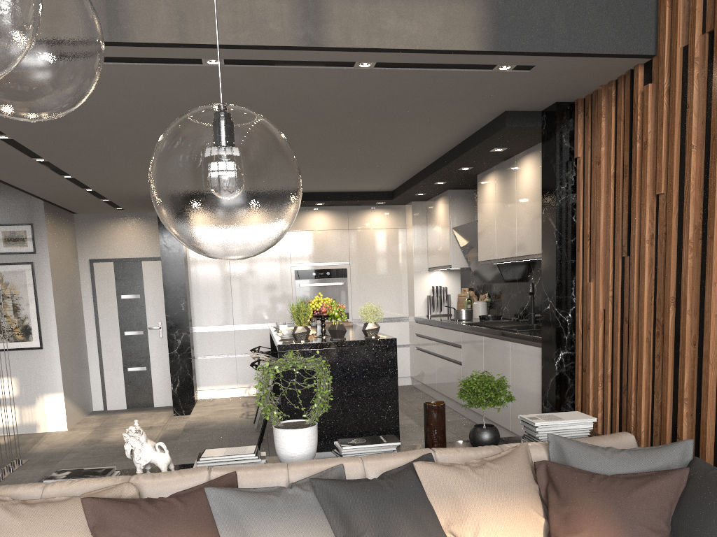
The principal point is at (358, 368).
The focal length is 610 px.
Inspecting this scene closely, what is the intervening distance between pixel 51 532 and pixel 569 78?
337 cm

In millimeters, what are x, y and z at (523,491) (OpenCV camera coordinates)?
(668, 502, 2482)

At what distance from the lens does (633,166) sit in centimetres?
329

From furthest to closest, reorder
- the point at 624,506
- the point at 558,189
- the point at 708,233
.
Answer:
the point at 558,189 → the point at 708,233 → the point at 624,506

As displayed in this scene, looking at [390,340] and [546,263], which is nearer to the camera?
[546,263]

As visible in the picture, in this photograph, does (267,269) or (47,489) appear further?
(267,269)

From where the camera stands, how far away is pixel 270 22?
275 centimetres

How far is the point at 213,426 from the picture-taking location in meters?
6.05

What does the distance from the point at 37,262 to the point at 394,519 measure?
624cm

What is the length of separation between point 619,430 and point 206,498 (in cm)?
247

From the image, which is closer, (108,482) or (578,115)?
(108,482)

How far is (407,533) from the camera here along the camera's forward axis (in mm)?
2300

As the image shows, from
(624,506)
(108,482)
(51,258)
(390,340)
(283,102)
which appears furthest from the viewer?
(51,258)

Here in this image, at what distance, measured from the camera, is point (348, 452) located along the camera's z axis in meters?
2.94

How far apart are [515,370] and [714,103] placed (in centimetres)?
239

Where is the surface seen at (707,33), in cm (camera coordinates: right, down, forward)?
(156, -150, 274)

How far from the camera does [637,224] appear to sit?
3301mm

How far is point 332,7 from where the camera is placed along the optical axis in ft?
9.15

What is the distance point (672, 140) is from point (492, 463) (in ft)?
6.04

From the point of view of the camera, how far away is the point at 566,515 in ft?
7.87

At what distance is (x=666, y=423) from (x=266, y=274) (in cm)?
534

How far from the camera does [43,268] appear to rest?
6968mm

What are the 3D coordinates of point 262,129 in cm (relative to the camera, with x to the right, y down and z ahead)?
(-14, -35, 90)
